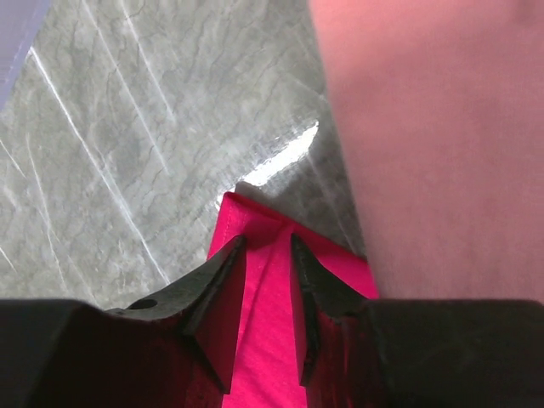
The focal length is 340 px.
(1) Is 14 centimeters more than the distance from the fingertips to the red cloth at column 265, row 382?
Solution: yes
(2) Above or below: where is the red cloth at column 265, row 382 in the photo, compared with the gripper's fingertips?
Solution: below
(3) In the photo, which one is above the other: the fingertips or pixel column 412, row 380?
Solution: the fingertips
